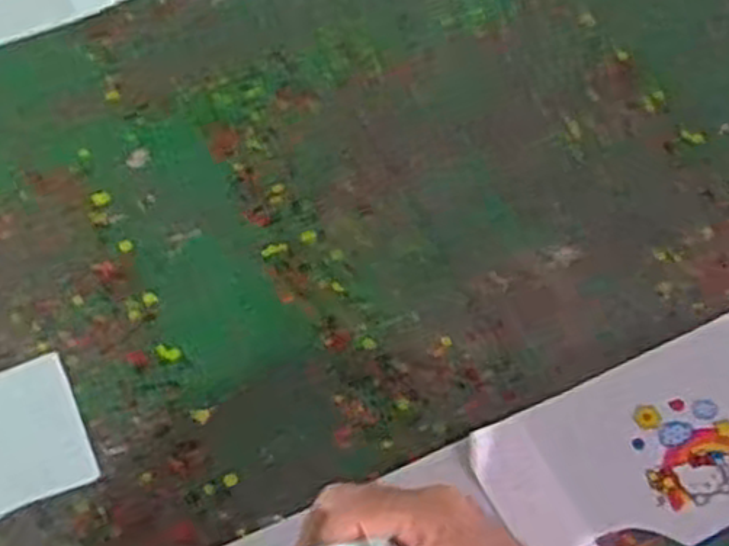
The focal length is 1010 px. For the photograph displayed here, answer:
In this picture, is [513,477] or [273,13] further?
[273,13]

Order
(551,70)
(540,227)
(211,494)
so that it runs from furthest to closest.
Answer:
(551,70) > (540,227) > (211,494)

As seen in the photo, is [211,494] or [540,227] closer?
[211,494]

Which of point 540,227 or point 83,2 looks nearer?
point 540,227

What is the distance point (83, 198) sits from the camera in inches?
32.74

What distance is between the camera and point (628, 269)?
0.786 metres

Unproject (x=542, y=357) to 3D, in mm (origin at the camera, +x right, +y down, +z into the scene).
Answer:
(130, 63, 744)

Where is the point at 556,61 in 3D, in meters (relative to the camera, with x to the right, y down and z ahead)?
(0.169, -0.185, 0.908)

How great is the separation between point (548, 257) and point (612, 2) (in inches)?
12.25

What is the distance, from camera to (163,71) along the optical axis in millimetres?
914

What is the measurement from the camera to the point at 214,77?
2.985ft

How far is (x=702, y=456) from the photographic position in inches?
27.52

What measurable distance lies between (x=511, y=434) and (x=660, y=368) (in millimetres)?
124

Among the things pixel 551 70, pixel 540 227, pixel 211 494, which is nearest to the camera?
pixel 211 494

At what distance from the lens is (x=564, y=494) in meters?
0.690

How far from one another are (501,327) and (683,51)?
35.0 cm

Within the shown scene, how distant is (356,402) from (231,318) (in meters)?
0.122

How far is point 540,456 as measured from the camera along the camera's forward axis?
70.3 centimetres

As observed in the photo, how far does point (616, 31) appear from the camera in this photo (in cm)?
95.4

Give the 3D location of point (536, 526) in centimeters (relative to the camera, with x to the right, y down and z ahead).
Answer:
(11.5, 17.0, 67.5)

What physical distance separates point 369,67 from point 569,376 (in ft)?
1.118

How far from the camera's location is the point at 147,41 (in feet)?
3.078

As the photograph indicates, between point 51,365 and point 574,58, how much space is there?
517mm
